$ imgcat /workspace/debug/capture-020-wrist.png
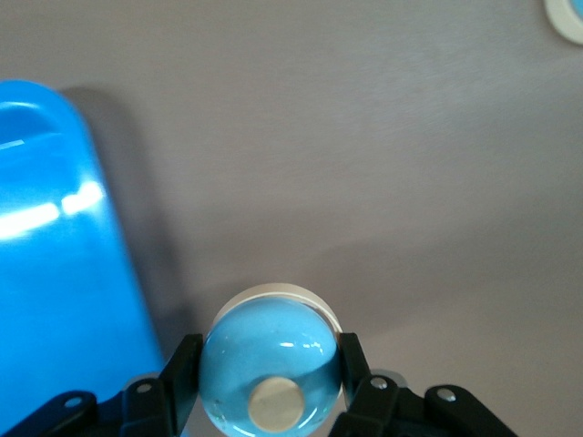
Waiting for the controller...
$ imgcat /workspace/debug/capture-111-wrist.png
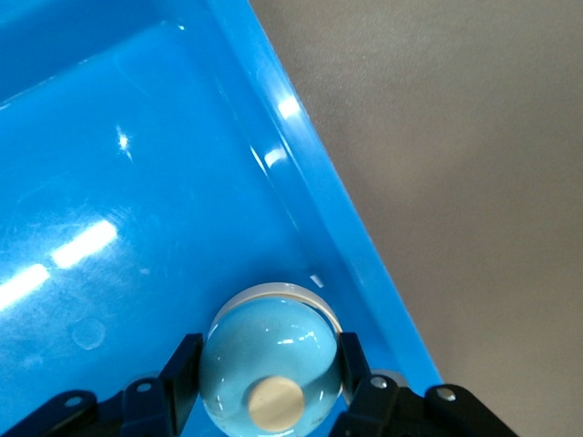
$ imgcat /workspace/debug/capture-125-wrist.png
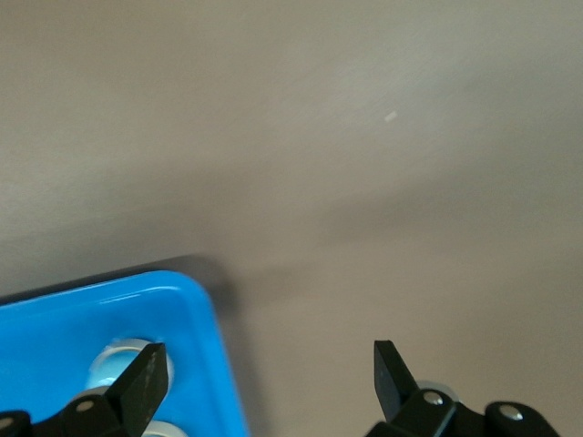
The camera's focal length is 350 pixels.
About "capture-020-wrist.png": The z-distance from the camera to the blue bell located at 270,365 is five inches.
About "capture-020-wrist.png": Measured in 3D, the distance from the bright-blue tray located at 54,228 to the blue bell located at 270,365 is seven inches.
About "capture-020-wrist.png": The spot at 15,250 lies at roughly nine inches from the camera.
